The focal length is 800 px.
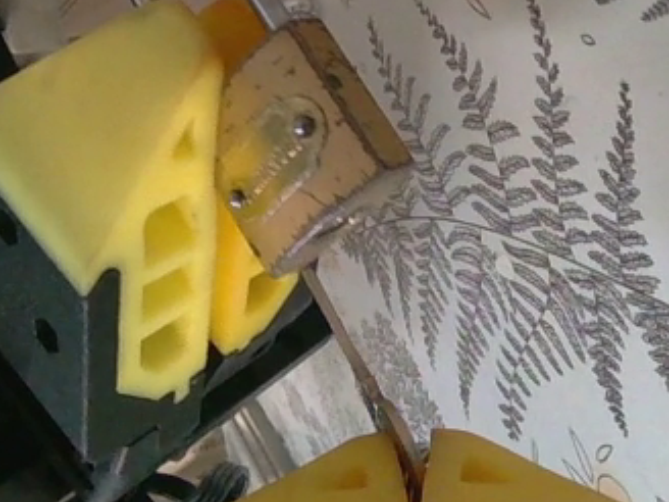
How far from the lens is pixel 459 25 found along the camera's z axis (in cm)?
15.4

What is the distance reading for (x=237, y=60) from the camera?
11.2cm

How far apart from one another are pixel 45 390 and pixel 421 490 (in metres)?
0.077

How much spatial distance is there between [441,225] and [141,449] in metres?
0.083

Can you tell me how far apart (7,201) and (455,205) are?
9.5 cm

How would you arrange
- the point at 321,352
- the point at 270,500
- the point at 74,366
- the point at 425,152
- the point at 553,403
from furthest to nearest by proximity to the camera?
1. the point at 321,352
2. the point at 425,152
3. the point at 553,403
4. the point at 74,366
5. the point at 270,500

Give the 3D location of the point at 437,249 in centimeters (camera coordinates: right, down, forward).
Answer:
(2.5, 0.0, 19.2)

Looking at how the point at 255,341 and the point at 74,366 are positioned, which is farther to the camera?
the point at 255,341

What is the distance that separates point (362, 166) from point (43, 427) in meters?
0.085

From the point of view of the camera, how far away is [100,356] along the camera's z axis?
0.404ft

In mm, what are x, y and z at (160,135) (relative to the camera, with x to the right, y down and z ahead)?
(-24, -16, 111)

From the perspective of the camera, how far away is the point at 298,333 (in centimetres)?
18.3

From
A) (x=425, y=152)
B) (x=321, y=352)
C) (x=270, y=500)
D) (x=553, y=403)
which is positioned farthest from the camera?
(x=321, y=352)

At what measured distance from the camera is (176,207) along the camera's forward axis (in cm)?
12.2

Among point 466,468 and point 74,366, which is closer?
point 466,468

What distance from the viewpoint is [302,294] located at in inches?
6.52

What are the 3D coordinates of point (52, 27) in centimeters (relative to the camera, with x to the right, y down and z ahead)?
(-7.0, -5.6, 20.0)

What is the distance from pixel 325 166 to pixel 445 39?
69 millimetres

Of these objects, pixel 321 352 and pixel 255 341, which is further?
pixel 321 352

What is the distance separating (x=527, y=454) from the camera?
0.176m

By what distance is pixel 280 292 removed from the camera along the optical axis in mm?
155

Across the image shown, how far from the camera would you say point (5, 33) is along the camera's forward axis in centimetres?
19.8

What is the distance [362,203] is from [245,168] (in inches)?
0.70
